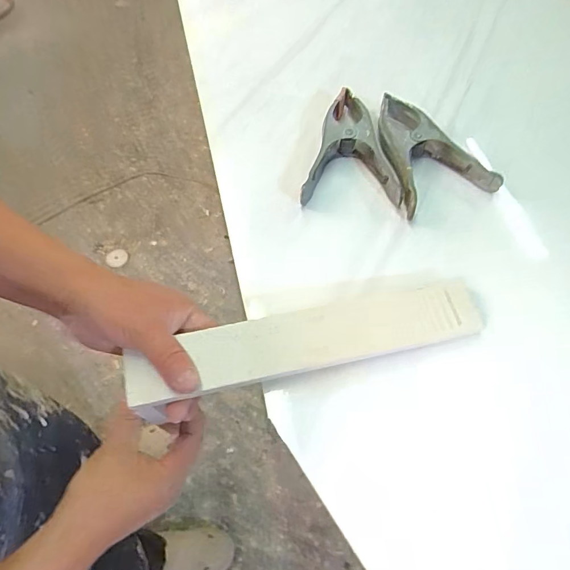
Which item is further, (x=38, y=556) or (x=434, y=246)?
(x=434, y=246)

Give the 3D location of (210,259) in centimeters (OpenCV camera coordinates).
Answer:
(-26.2, -9.1, 146.5)

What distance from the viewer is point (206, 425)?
1.192m

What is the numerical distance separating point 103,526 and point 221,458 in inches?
35.23

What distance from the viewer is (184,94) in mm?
1954

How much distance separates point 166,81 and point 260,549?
1988 mm

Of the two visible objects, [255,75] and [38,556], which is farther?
[255,75]

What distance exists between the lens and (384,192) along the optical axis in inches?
17.64

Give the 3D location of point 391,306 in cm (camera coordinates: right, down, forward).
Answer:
(9.4, 1.9, 37.0)

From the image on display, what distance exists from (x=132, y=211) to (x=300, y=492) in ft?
3.807

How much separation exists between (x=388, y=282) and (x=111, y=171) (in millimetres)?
1627

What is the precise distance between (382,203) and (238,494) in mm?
959

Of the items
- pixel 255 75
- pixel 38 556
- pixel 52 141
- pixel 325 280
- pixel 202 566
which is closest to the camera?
pixel 38 556

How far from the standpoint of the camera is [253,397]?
4.013 ft

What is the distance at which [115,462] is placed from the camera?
344mm

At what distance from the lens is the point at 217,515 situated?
1083mm

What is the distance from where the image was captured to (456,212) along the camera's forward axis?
16.84 inches

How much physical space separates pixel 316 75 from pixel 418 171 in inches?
8.50

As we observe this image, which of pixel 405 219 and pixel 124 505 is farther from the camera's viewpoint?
pixel 405 219

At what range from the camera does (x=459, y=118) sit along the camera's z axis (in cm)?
54.3

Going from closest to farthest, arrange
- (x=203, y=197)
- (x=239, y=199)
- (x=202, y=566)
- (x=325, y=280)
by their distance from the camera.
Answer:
(x=325, y=280), (x=239, y=199), (x=202, y=566), (x=203, y=197)

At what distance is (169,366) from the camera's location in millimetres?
313

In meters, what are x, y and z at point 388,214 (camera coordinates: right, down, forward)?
(0.109, -0.074, 0.438)
